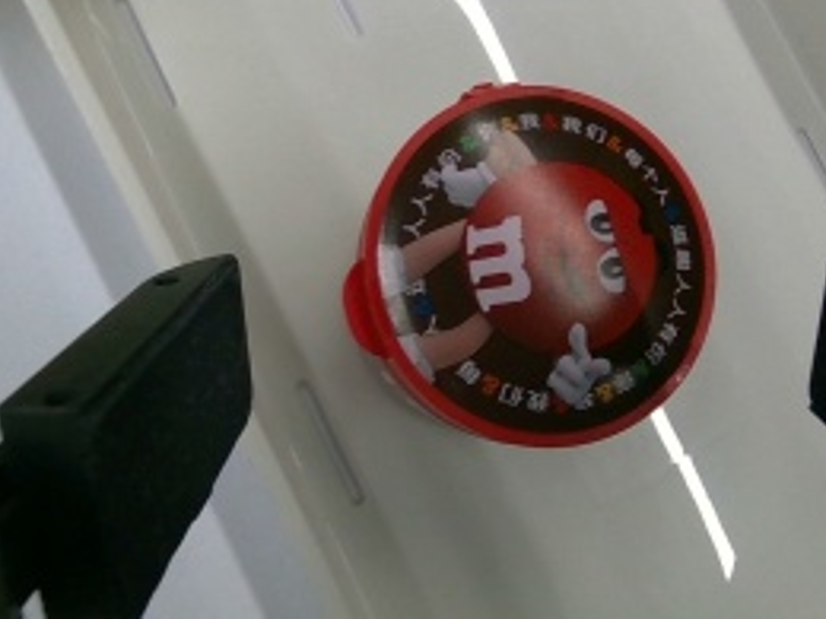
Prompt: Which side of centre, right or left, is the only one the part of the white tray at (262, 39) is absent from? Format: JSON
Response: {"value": "right"}

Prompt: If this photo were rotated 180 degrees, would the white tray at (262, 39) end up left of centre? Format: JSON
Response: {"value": "no"}

